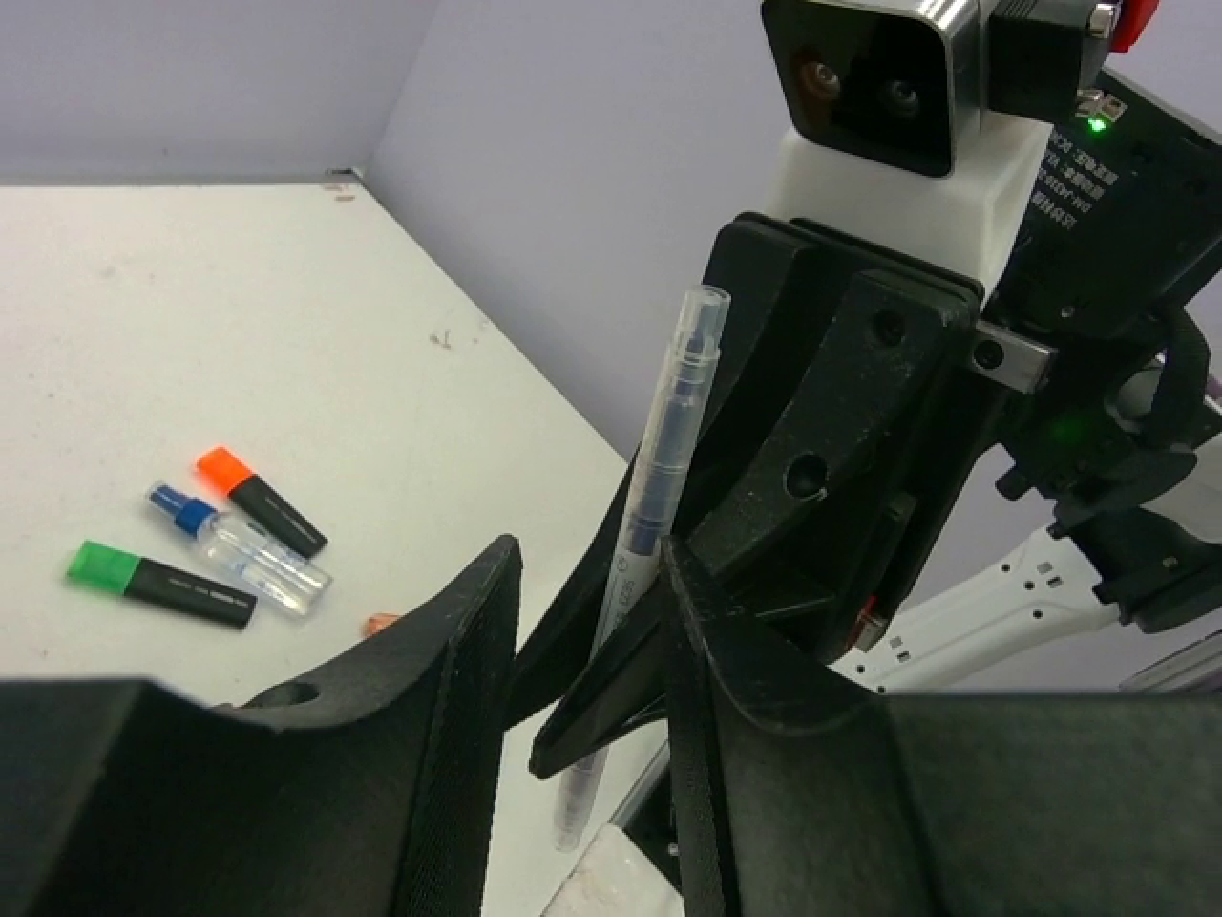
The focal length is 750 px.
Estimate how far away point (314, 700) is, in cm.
7.4
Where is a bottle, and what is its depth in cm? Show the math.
Location: (231, 543)
Edge pixels: (152, 491), (317, 597)
Size in the image = √((317 − 152)² + (597 − 491)²) = 196 px
Physical size ≈ 12.8 cm
Distance = focal length × physical size / size in the image = 750 × 12.8 / 196 = 49.0 cm
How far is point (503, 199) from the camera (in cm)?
88.4
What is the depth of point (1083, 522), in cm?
44.9
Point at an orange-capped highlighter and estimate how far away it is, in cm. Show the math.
Location: (222, 469)
Edge pixels: (205, 455), (319, 550)
Size in the image = √((319 − 205)² + (550 − 455)²) = 148 px
Physical size ≈ 10.7 cm
Distance = focal length × physical size / size in the image = 750 × 10.7 / 148 = 54.2 cm
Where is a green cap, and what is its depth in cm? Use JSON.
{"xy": [107, 568], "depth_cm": 44.5}
